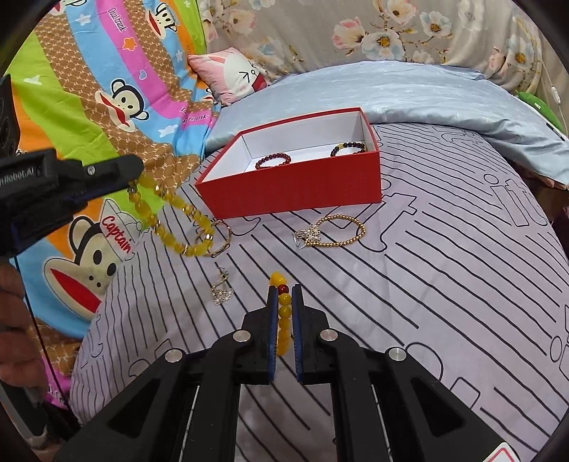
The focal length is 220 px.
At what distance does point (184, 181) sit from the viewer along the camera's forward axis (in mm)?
465

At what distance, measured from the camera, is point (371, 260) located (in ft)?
0.64

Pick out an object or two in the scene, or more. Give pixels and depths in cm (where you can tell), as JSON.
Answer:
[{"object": "translucent yellow bead necklace", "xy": [167, 217]}, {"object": "small silver pendant", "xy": [221, 294], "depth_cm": 22.1}, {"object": "yellow bead bracelet", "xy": [283, 320]}, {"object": "red box", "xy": [295, 194], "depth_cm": 25.2}, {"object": "gold bead bracelet", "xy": [341, 231]}, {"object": "silver snowflake charm", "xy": [308, 236], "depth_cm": 23.6}]

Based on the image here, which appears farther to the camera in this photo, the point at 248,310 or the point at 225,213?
the point at 225,213

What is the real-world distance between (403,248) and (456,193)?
0.12 metres

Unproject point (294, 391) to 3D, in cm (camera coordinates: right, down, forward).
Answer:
(0.7, 11.3, 13.6)

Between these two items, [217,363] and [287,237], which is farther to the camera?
[287,237]

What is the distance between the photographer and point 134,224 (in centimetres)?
36.5

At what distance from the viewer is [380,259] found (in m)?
0.19

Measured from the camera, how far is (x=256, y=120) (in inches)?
19.84

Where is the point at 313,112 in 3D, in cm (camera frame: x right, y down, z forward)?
(6.3, -28.9, 43.9)

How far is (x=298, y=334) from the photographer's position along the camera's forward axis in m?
0.08

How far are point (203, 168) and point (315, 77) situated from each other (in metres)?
0.77

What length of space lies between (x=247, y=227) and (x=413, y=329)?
0.22m

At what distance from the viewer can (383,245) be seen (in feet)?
0.66

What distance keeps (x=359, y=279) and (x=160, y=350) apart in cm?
21.8

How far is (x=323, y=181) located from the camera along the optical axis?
0.754ft
